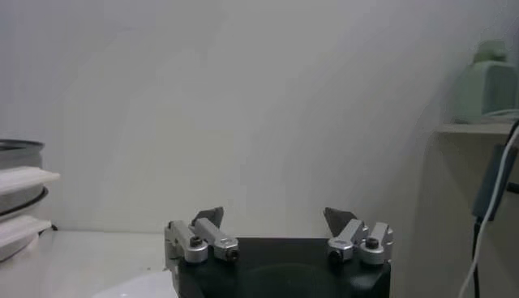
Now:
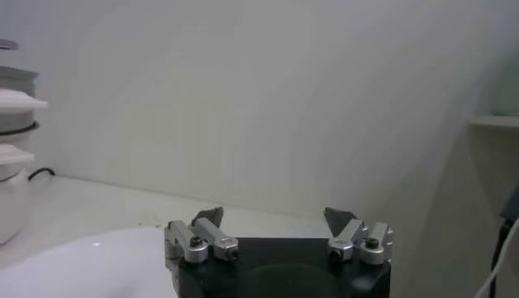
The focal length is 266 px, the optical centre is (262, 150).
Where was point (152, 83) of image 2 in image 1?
[145, 131]
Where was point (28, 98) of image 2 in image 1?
[42, 172]
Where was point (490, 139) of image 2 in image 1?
[457, 144]
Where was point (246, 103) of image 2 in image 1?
[234, 139]
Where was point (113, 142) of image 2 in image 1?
[113, 190]
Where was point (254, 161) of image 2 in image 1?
[248, 191]
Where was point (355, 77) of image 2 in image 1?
[330, 103]
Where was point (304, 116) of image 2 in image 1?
[289, 144]
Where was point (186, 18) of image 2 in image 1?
[170, 69]
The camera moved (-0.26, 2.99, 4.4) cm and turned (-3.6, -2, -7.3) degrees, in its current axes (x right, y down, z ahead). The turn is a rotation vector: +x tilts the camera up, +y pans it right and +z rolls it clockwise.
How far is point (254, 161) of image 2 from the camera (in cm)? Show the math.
In image 1: (248, 191)
Lens distortion: small
With the camera's turn undone = (248, 191) rotated by (3.6, 2, 7.3) degrees = (253, 173)
Parallax in y = 173 - 161 = 12 px
Pixels from centre = 173 - 150 = 23 px
Depth = (focal length · move down - pixels from centre · move ahead) / parallax = (266 · 2.99 - 23 · 4.4) / 12 = (795.34 - 101.2) / 12 = 694.14 / 12 = 57.8 cm
